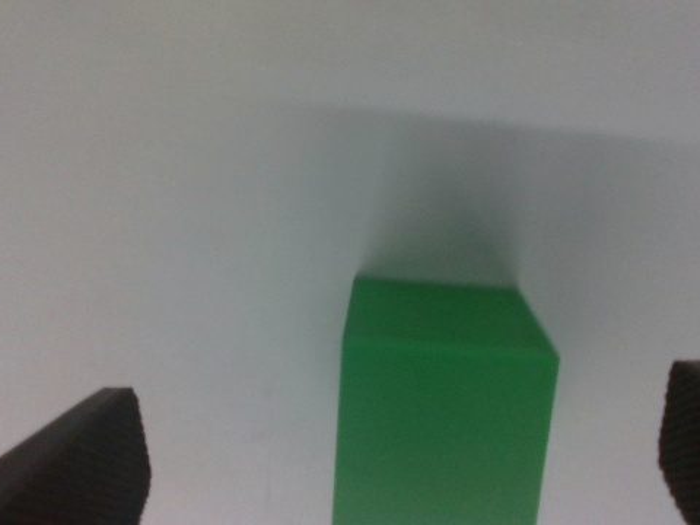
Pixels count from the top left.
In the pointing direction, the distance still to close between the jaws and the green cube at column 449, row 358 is 0.03 m.
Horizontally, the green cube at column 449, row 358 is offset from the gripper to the right.
